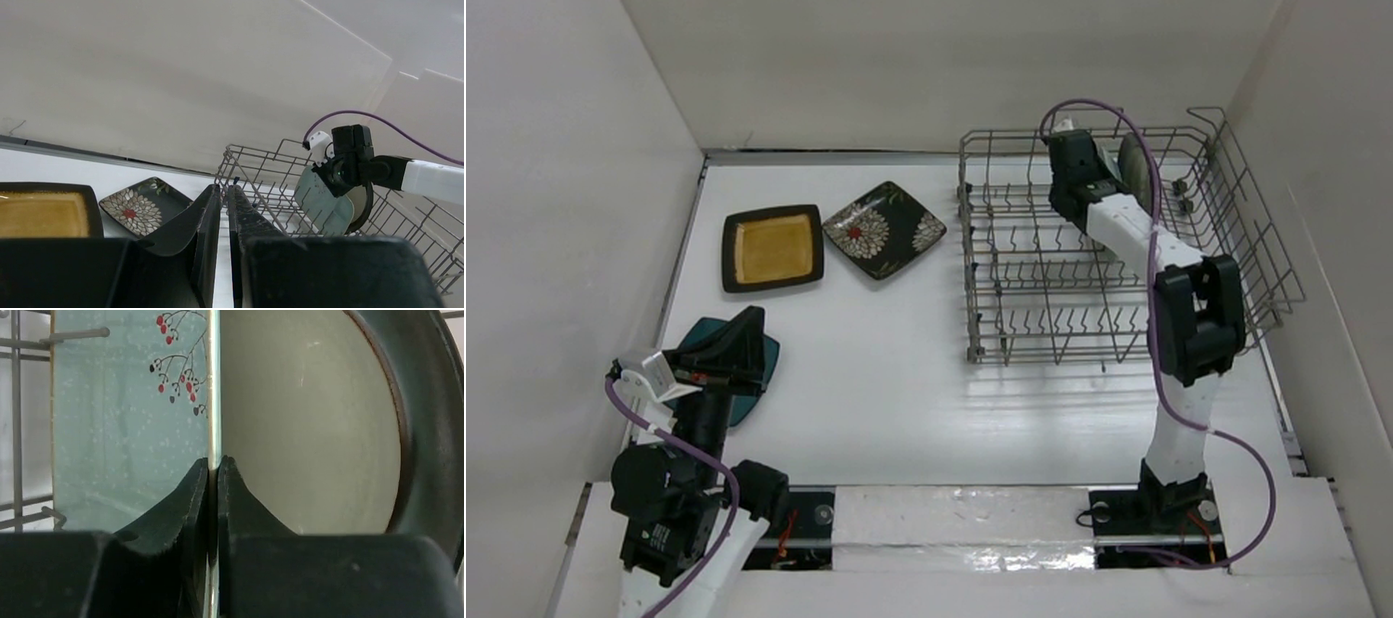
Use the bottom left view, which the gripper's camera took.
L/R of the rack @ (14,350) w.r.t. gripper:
left
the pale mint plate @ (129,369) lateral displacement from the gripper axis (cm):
4.7 to the left
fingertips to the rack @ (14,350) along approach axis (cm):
10.4
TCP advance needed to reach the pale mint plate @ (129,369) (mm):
63
